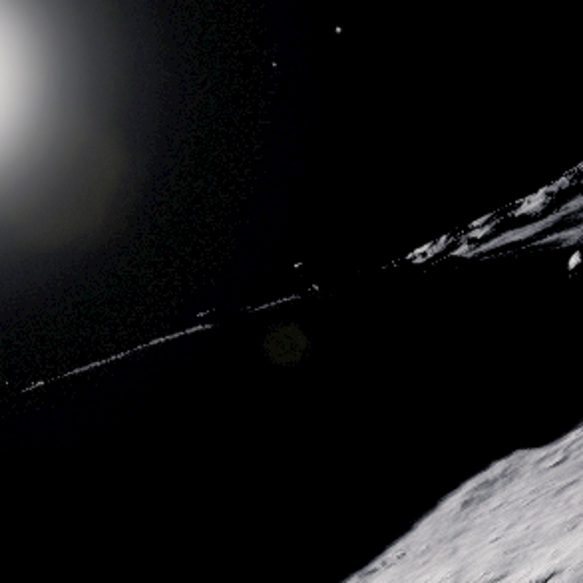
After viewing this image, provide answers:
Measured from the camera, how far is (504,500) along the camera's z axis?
2696 cm

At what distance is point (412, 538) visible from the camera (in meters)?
28.5

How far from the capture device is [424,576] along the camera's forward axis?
2374cm

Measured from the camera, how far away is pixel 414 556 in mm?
26225

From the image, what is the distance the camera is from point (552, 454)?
29694mm

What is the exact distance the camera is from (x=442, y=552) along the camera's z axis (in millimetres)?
24964

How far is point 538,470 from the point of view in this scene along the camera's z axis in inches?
1120
